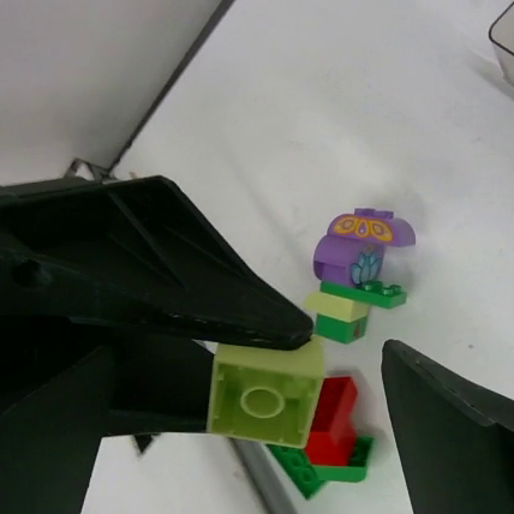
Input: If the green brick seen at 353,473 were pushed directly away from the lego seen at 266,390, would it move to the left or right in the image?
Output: right
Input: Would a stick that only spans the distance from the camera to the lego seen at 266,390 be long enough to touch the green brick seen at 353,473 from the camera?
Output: no
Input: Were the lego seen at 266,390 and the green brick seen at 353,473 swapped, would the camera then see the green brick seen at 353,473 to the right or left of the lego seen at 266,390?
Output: left
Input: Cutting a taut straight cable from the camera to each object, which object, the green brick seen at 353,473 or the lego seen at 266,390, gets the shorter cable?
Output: the lego
